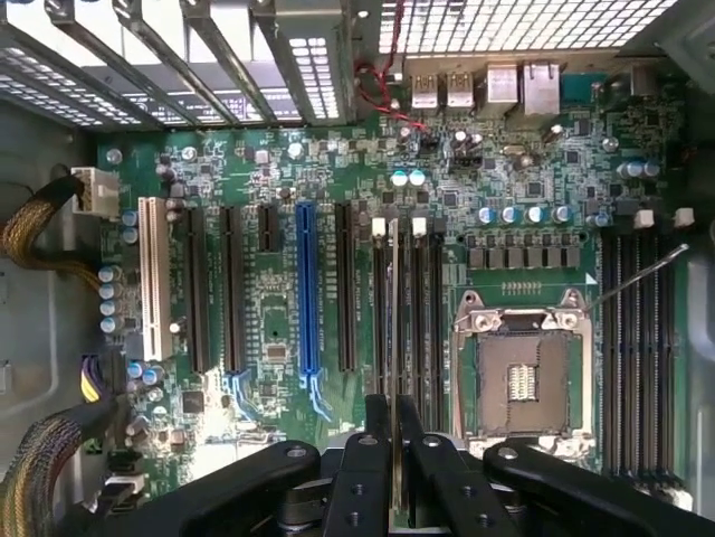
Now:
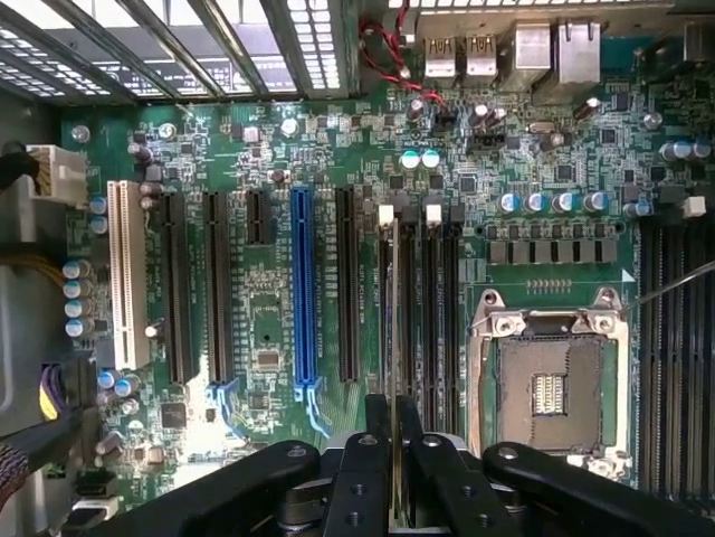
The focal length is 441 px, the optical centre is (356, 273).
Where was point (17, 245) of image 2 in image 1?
[60, 253]
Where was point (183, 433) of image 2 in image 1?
[201, 418]
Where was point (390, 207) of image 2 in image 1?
[382, 219]
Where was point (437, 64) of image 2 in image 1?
[422, 97]
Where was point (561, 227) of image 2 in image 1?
[532, 236]
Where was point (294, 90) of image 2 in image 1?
[299, 118]
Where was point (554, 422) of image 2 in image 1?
[527, 407]
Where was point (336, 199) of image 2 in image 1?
[336, 212]
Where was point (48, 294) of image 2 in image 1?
[85, 296]
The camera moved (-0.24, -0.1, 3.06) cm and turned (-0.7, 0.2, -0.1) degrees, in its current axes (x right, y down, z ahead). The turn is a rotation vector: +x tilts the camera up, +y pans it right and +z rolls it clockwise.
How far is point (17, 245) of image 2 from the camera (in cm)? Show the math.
In image 1: (60, 253)
Lens distortion: small
With the camera's turn undone = (60, 253) rotated by (0.7, -0.2, 0.1) degrees = (58, 247)
Disparity in x = 58 - 17 = 41 px
Pixels from centre = 58 - 356 = -298 px
Depth = (focal length × move right - pixels from centre × move ahead) / disparity = (441 × (-0.24) - (-298) × 3.06) / 41 = (-105.84 - (-911.88)) / 41 = 806.04 / 41 = 19.7 cm
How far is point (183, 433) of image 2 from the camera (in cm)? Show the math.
In image 1: (201, 418)
Lens distortion: small
With the camera's turn undone = (201, 418) rotated by (0.7, -0.2, 0.1) degrees = (200, 412)
Disparity in y = 412 - 433 = -21 px
Pixels from centre = 412 - 273 = 139 px
Depth = (focal length × move down - pixels from centre × move ahead) / disparity = (441 × (-0.1) - 139 × 3.06) / (-21) = (-44.1 - 425.34) / (-21) = -469.44 / (-21) = 22.4 cm
